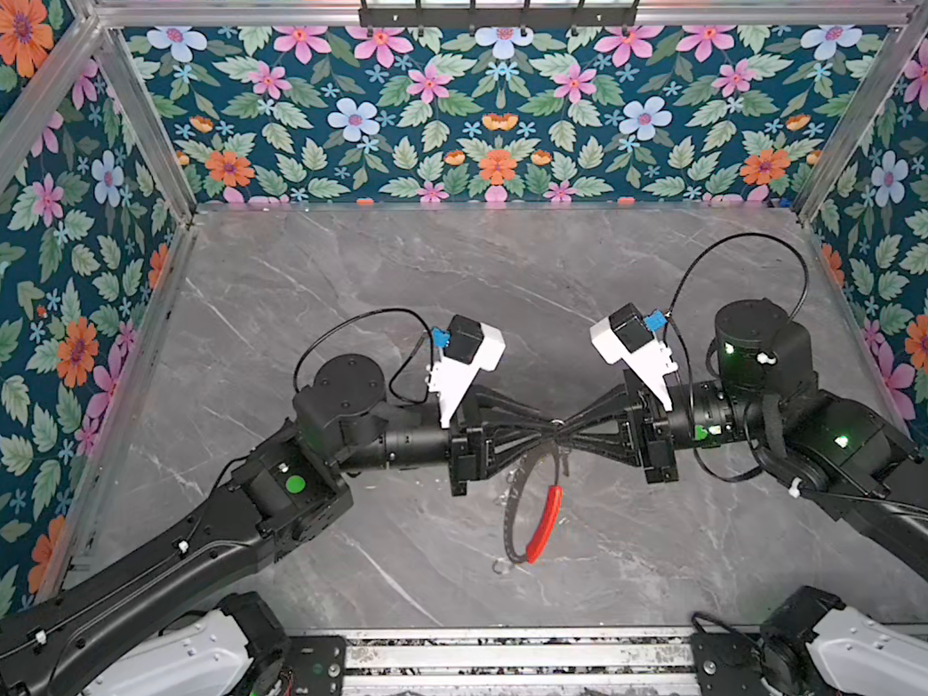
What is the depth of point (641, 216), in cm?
122.7
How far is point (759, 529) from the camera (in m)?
0.855
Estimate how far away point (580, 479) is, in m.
0.907
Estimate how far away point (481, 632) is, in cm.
78.7
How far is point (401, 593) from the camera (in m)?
0.815
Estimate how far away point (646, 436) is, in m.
0.603
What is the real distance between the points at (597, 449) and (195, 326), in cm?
74.0
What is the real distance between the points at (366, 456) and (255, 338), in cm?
54.9
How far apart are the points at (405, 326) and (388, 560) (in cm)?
36.4
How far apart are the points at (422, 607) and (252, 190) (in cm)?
79.6
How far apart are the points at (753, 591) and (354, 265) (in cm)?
77.0
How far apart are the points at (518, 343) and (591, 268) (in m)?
0.210
